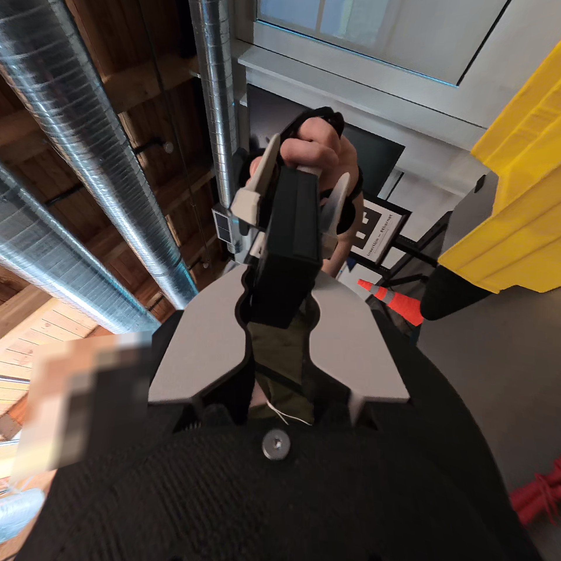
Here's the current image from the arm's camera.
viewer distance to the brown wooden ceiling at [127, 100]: 205 centimetres
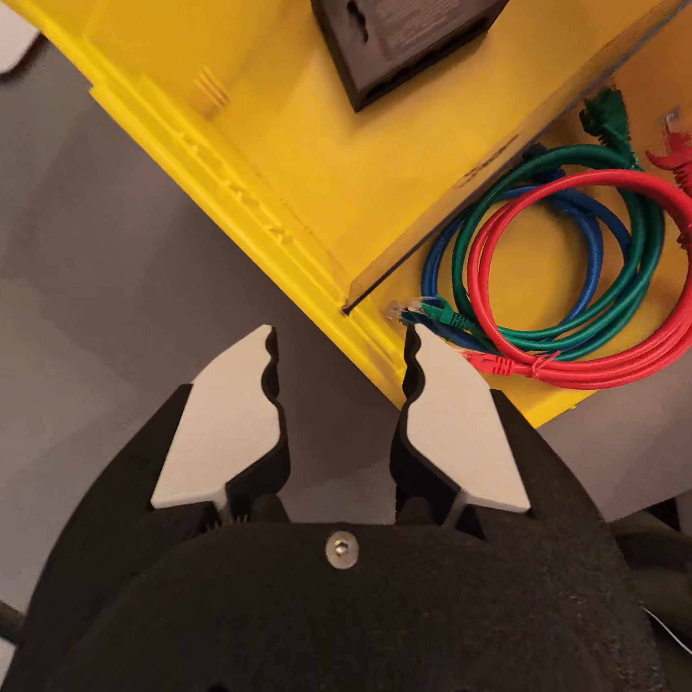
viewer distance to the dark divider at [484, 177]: 13 centimetres
